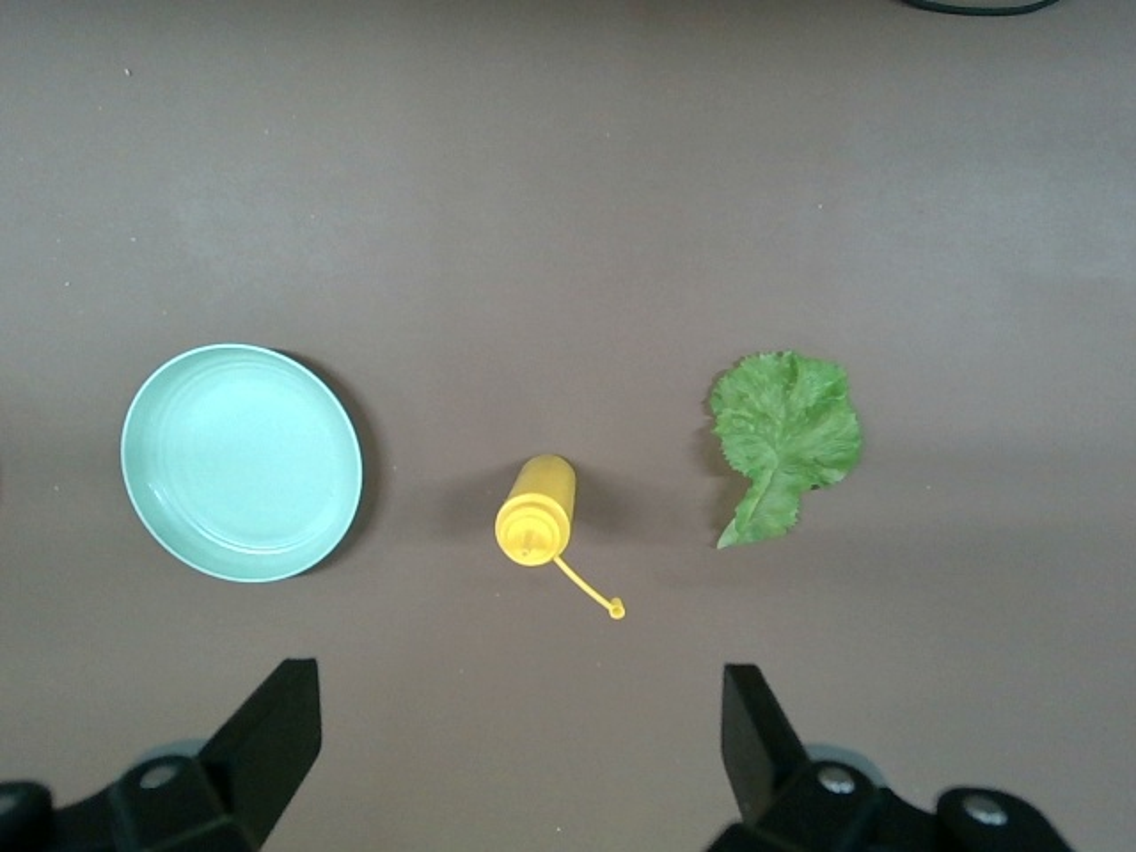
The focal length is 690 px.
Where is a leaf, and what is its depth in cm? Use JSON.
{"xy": [787, 435], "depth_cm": 54.9}
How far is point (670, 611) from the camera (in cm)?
59.1
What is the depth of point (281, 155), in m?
0.54
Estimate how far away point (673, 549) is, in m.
0.58
